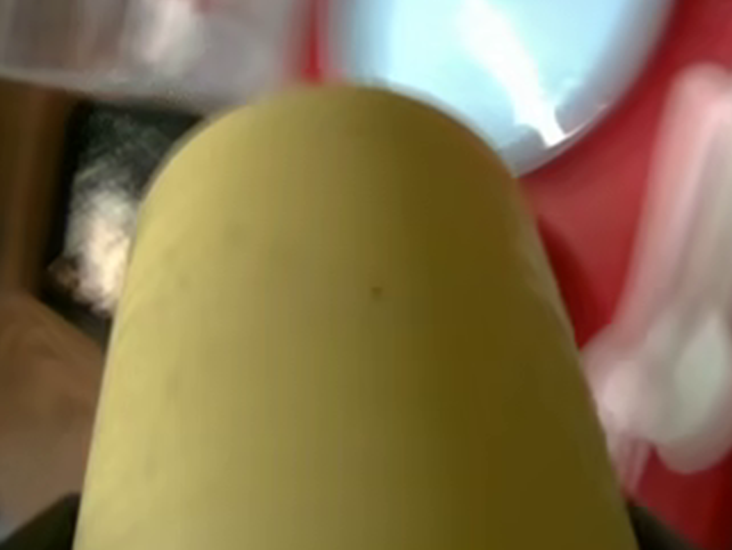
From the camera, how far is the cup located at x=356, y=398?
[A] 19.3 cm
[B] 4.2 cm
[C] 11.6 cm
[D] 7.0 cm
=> D
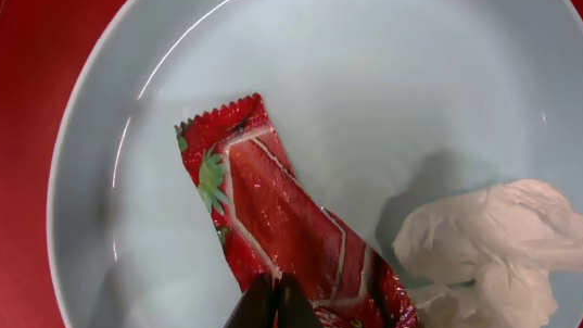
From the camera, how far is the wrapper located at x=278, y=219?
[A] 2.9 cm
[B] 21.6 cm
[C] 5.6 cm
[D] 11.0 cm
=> D
